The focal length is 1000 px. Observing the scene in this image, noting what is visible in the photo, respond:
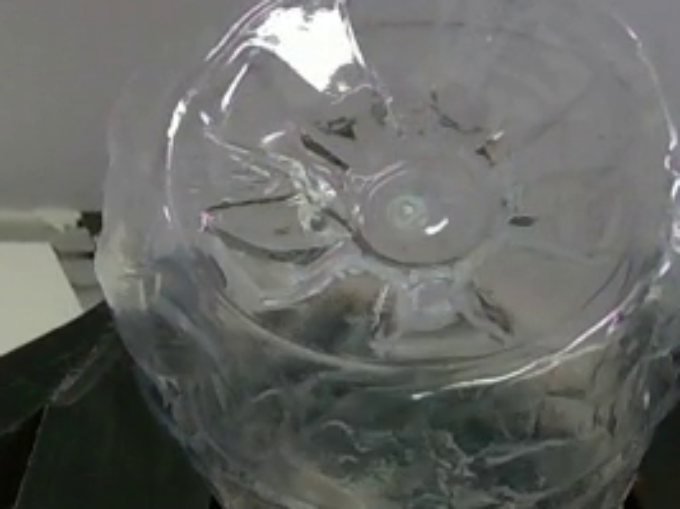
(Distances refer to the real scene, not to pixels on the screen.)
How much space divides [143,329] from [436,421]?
0.035m

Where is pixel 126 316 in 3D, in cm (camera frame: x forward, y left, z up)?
(11.6, 2.4, -0.7)

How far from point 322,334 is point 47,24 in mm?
510

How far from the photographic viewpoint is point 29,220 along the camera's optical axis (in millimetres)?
672

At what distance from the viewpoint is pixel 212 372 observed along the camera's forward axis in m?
0.107

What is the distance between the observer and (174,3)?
59.9cm

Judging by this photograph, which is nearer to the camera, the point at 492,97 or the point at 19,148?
the point at 492,97

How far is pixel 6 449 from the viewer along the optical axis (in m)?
0.086

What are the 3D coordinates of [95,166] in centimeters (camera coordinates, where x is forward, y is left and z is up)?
(68.1, 16.0, 5.9)

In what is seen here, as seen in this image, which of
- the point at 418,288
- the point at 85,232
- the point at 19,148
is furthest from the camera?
the point at 85,232

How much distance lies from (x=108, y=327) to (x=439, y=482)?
4.0 cm

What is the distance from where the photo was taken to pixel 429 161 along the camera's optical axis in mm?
116

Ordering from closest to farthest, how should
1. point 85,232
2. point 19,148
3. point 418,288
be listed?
point 418,288
point 19,148
point 85,232

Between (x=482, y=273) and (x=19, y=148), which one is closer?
(x=482, y=273)

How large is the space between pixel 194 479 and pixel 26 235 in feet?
1.833

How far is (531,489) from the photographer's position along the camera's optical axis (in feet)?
0.364

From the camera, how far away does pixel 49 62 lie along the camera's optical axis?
0.592 meters

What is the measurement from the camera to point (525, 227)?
11.0 cm

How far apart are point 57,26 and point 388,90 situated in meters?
0.495

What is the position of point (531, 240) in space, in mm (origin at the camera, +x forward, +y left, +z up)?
(110, -21, 2)

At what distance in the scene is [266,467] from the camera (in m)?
0.108

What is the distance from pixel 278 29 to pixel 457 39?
0.022m
